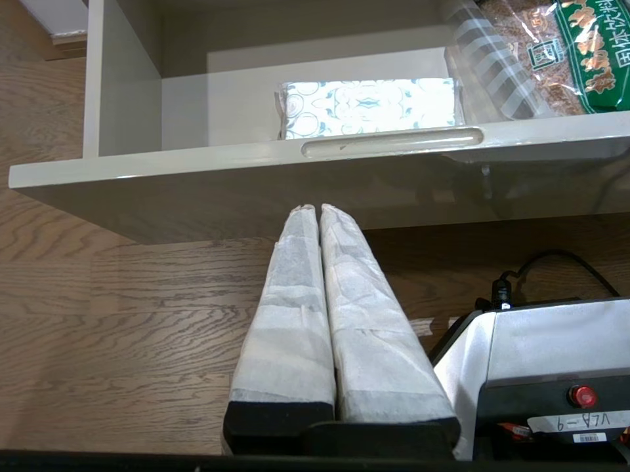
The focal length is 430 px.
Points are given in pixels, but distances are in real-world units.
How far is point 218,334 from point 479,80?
0.65m

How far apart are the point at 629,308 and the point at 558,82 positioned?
0.33 metres

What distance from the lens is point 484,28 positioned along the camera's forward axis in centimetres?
50.1

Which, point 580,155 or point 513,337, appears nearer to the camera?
point 580,155

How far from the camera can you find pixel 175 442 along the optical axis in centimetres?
81.6

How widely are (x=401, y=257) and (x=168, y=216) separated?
583 mm

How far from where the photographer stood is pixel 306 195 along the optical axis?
0.36 meters

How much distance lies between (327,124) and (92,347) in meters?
0.71

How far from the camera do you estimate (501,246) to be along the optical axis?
0.89 m

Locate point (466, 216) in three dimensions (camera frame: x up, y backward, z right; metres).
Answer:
(0.021, -0.462, 0.159)

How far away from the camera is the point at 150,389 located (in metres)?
0.84

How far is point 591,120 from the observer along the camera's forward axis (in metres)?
0.30

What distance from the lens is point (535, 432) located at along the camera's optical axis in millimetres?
602

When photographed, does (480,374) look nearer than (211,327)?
Yes

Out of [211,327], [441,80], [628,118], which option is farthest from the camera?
[211,327]

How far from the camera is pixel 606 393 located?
0.60 meters

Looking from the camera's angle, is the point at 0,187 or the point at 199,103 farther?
the point at 0,187

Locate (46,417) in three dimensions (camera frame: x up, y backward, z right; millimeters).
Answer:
(-381, -842, -559)

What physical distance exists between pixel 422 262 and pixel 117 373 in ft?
2.19

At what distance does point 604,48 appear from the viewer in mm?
486

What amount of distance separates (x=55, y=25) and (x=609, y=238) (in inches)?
51.20

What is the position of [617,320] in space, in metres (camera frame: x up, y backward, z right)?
(-0.116, -0.612, 0.411)

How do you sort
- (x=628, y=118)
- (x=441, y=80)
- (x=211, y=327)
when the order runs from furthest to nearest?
(x=211, y=327) → (x=441, y=80) → (x=628, y=118)
